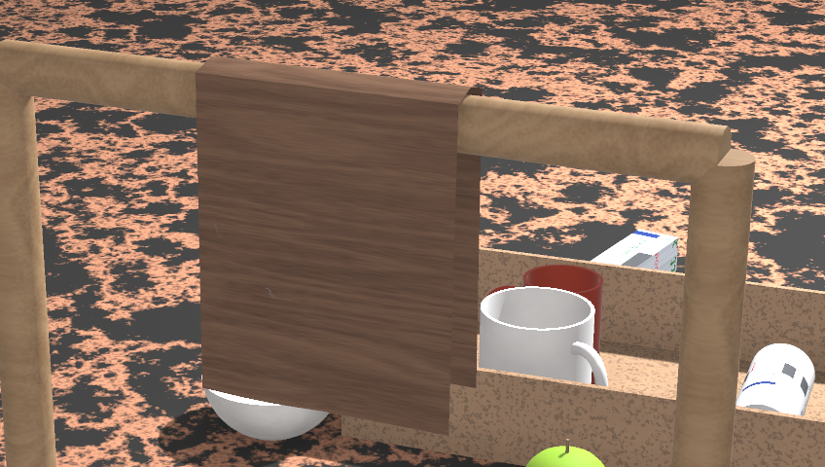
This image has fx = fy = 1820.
Depth estimate for the point at (493,458), please. Answer in feet. Answer: 4.6 feet.
What is the Euclidean distance between the point at (668,203) and the point at (493,458), in feet? Answer: 2.2 feet.
Tell me if the point at (543,353) is farther away than the point at (436,81). Answer: No.
What is the direct line distance between the point at (129,129) and the point at (436,81), in feet? Answer: 1.5 feet.
Is the point at (668,203) more distant from the camera than 20 feet? Answer: No.
